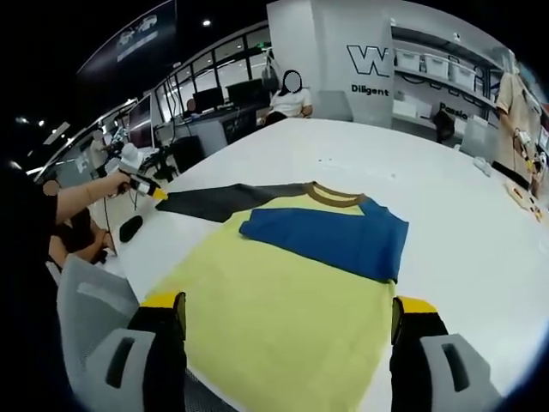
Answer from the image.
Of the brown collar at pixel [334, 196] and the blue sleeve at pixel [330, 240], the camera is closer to the blue sleeve.
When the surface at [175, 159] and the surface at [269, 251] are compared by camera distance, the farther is the surface at [175, 159].
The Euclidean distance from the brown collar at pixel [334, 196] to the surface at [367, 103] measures 2427 millimetres.
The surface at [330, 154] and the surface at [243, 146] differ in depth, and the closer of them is the surface at [330, 154].
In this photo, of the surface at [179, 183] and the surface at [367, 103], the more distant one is the surface at [367, 103].
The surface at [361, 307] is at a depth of 205 millimetres.
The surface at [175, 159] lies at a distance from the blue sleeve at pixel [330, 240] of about 2690 millimetres.
